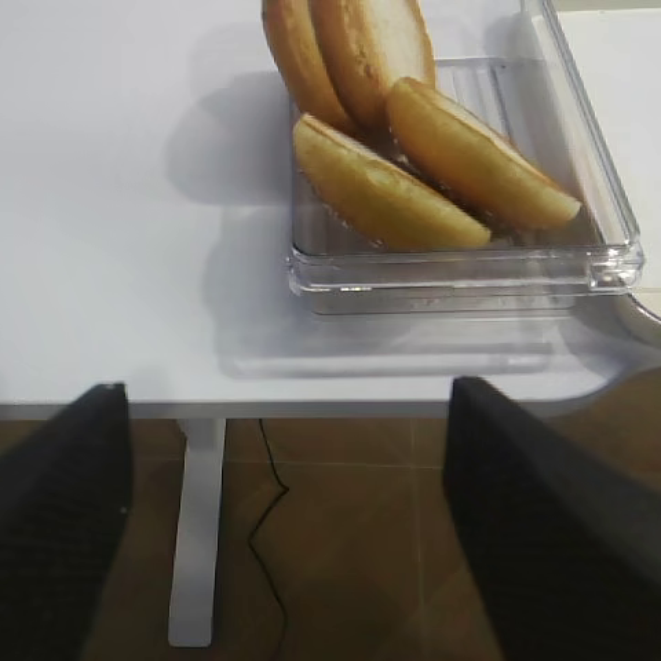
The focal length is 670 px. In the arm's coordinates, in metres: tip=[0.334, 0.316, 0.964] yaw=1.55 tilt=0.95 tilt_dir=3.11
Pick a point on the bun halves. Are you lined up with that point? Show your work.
Bun halves: pixel (444, 143)
Spot straight below the gripper: (279, 599)
Offset right in the picture: about 0.066 m
Offset up in the picture: about 0.152 m
Picture right, in the arm's axes = (cos(yaw), sin(yaw)) = (cos(1.55), sin(1.55)) = (0.021, 1.000)
Picture up, in the arm's axes = (-sin(yaw), cos(yaw)) = (-1.000, 0.021)
Move = offset right * picture right + offset up * picture up = 0.066 * (0.021, 1.000) + 0.152 * (-1.000, 0.021) = (-0.151, 0.069) m
Target = tip + move = (0.334, 0.316) + (-0.151, 0.069) = (0.183, 0.385) m
Length of the move = sqrt((-0.151)^2 + 0.069^2) = 0.166 m
Lined up (within 0.02 m)? 0.166 >= 0.02, so no
